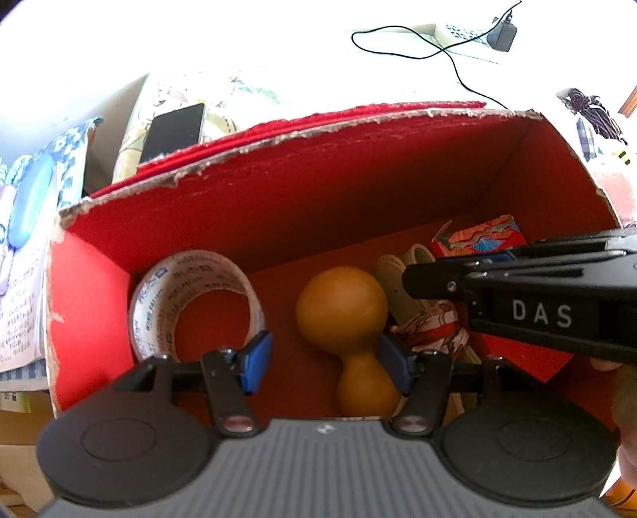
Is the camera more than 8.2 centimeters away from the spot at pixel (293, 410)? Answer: Yes.
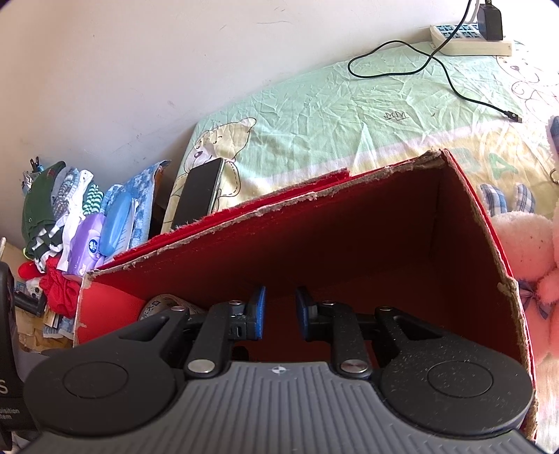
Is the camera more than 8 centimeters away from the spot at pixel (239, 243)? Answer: Yes.
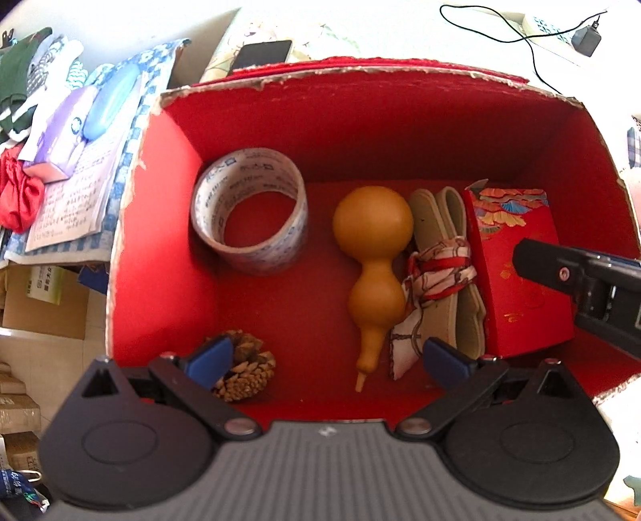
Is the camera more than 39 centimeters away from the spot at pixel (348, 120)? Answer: No.
